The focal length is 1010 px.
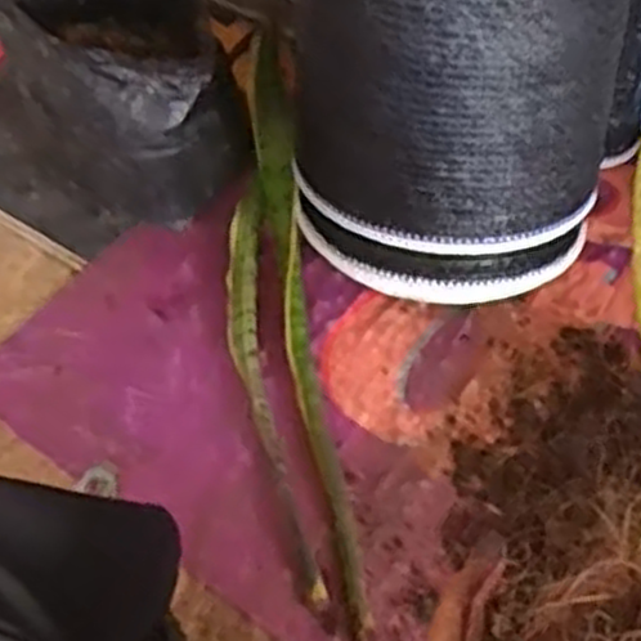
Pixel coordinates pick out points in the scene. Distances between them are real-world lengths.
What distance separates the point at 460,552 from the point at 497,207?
0.875 feet

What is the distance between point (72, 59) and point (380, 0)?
11.37 inches

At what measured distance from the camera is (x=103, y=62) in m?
0.84

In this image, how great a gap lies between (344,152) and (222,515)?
303mm

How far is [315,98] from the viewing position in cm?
75.8

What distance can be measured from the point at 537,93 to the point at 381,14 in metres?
0.12

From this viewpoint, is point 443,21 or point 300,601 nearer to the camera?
point 443,21

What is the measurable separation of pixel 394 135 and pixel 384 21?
3.18 inches

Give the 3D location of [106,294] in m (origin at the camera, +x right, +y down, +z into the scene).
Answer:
(-0.189, -0.024, 0.932)

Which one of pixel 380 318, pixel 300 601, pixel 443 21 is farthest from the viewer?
pixel 380 318

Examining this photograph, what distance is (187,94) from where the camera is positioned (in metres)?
0.85

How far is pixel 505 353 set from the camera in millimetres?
860

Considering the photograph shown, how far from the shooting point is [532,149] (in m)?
0.73

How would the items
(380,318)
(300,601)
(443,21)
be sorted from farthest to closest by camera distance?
(380,318) → (300,601) → (443,21)

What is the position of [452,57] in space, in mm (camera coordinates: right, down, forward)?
(90, -179, 678)

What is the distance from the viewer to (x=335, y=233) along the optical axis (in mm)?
809

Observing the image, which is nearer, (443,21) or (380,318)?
(443,21)

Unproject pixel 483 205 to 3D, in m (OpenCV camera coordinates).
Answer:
(0.123, -0.087, 0.746)

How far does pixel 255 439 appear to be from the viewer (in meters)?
0.84

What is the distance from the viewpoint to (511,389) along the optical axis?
84.4 centimetres

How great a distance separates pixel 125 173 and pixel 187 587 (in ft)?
1.16

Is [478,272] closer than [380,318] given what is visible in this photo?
Yes

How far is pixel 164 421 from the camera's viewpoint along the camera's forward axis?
86.2cm
